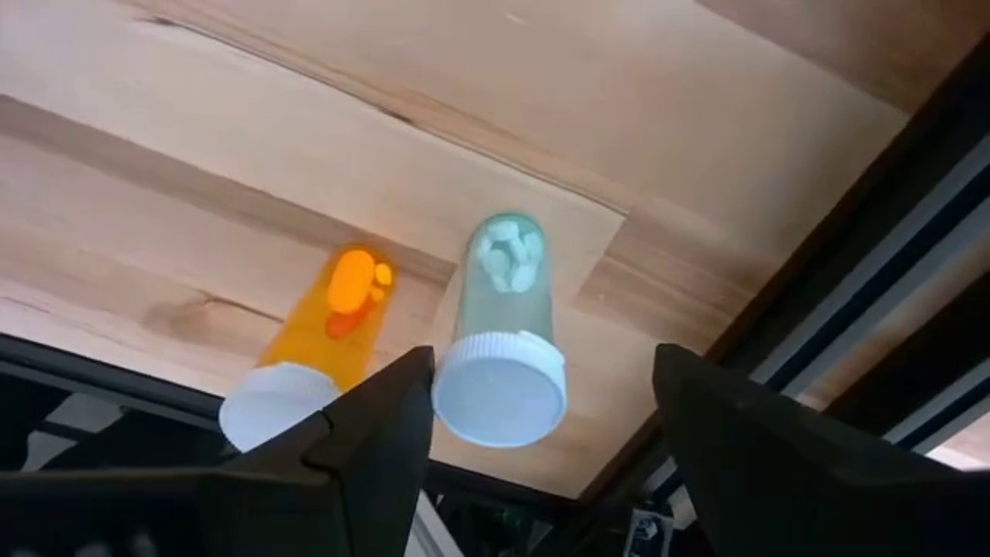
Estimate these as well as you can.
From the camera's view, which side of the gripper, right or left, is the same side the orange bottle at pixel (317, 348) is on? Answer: Left.
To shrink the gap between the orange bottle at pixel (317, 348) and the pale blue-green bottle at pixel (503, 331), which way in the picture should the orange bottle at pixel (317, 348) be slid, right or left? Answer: Right.
